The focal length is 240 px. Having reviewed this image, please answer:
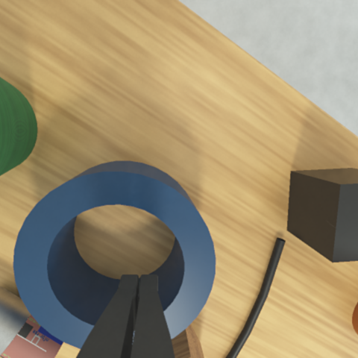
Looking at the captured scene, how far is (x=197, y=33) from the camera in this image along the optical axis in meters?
0.157

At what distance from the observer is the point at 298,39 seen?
80.4 cm

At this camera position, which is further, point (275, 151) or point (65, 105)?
point (275, 151)

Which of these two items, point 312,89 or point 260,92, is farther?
point 312,89

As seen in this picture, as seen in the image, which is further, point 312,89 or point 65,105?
point 312,89

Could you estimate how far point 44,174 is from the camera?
6.35 inches

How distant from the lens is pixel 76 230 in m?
0.172

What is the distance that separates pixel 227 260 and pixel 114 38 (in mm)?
179

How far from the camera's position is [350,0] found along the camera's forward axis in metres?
0.803

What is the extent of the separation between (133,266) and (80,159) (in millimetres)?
91

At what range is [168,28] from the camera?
0.507 feet

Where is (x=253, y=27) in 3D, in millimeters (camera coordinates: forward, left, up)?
(779, -236, 483)

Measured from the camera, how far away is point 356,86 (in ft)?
2.819

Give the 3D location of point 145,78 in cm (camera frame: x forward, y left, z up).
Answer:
(15.8, 2.3, 6.8)

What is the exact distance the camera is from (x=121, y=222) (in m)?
0.175

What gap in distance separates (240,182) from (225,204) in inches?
0.77

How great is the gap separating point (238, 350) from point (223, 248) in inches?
3.55
